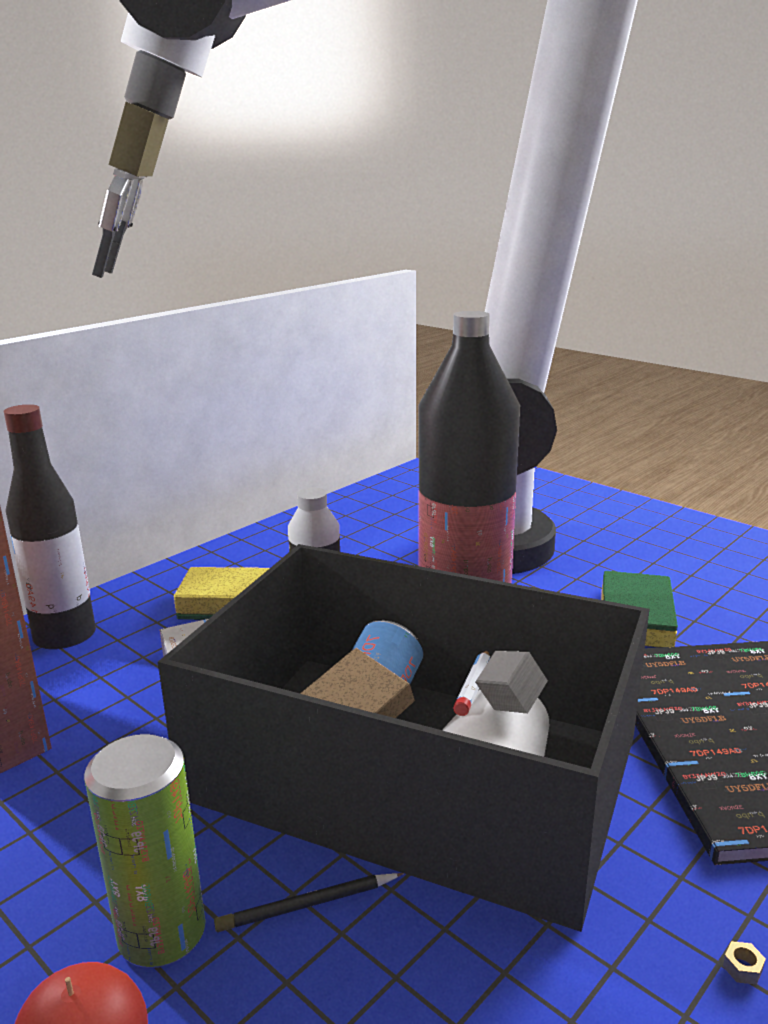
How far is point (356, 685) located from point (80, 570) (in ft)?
1.14

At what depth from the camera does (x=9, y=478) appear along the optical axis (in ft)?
3.04

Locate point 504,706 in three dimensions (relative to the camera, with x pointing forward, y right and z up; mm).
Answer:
(584, 82, -132)

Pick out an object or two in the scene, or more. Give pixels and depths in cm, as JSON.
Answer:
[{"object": "cube", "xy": [511, 681], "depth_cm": 56.5}, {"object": "bottle", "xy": [468, 459], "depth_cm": 72.0}]

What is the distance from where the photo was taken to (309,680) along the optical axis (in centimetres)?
76.8

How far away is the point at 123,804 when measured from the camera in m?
0.45

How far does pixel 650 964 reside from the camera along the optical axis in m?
0.50

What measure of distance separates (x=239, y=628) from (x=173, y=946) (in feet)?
0.78

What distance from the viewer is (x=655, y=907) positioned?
21.32 inches

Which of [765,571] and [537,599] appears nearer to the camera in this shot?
[537,599]

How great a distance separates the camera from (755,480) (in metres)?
3.35

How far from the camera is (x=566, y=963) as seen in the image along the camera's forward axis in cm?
50.6

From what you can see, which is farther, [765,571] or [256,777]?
[765,571]

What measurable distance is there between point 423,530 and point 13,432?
0.37m

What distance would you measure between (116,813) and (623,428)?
12.338 feet

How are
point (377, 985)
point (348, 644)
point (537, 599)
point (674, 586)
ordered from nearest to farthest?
point (377, 985) < point (537, 599) < point (348, 644) < point (674, 586)

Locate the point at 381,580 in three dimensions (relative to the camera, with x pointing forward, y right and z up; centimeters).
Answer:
(72.9, -0.2, -5.8)

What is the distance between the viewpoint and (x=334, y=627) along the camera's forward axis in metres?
0.77
